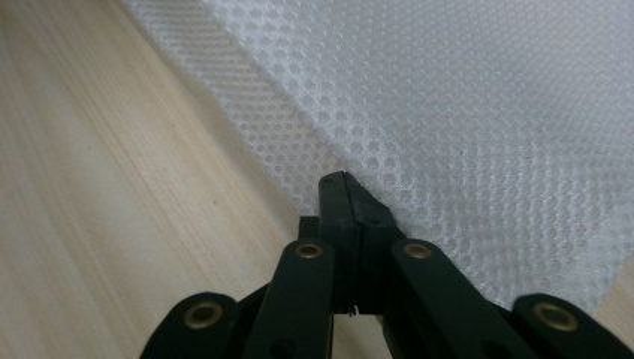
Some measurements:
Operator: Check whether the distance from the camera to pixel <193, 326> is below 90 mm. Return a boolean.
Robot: true
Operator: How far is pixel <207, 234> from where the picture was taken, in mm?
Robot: about 118 mm
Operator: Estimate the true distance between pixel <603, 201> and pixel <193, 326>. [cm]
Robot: about 11 cm
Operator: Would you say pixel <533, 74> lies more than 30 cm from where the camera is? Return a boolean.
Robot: false
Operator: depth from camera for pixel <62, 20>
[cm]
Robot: about 14 cm
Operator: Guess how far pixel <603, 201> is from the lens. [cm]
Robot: about 9 cm
